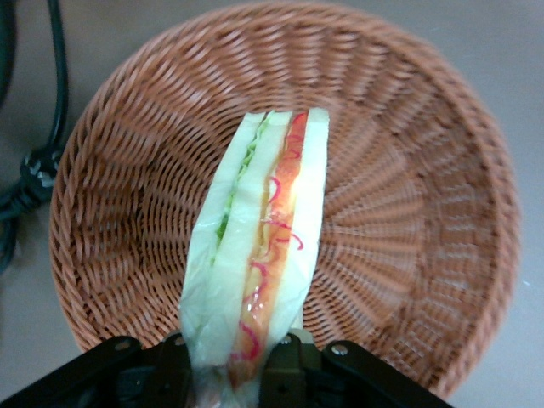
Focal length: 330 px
The picture puts the basket at x=408, y=220 at a depth of twenty-four centimetres.
The depth of the spot at x=205, y=113 exceeds that of the spot at x=266, y=330 by thirteen centimetres.
Depth comparison of the spot at x=328, y=238 and the spot at x=438, y=116: the farther is the spot at x=328, y=238.
The camera's distance to the spot at x=302, y=228 comes out to thirteen centimetres.
The picture puts the spot at x=90, y=73 at a depth of twenty-five centimetres.
The spot at x=450, y=295 sits twenty-three centimetres from the camera.
The spot at x=266, y=330 lies at a distance from the basket at x=408, y=220 of about seventeen centimetres.
